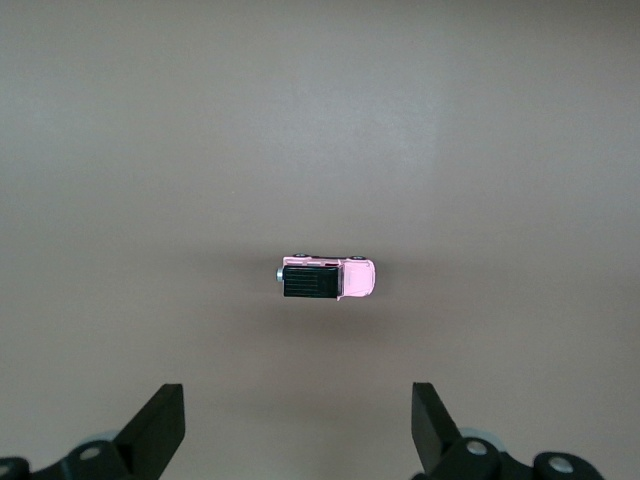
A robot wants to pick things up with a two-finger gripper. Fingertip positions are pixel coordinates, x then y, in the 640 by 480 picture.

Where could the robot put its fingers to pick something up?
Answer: [[317, 244], [319, 303]]

